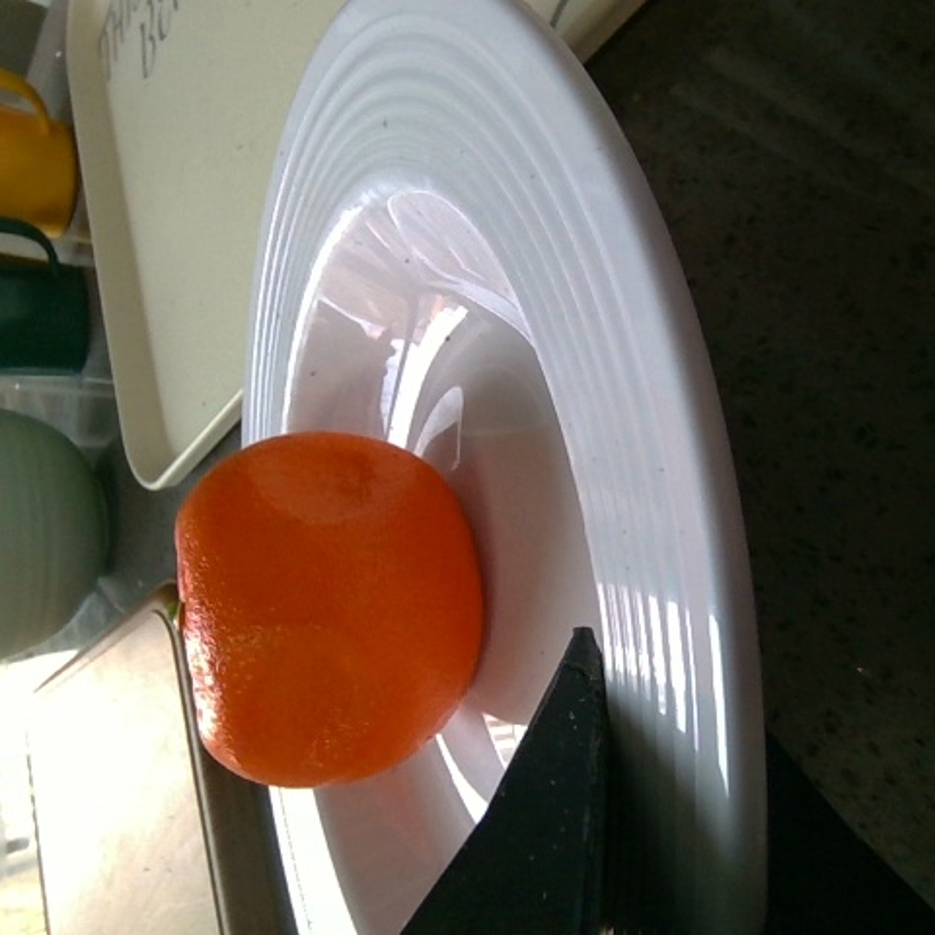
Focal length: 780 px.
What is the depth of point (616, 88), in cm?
15.7
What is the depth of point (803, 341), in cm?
13.5
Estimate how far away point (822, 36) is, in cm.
13.0
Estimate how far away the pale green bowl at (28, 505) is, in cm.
42.1
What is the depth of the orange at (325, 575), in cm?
15.3
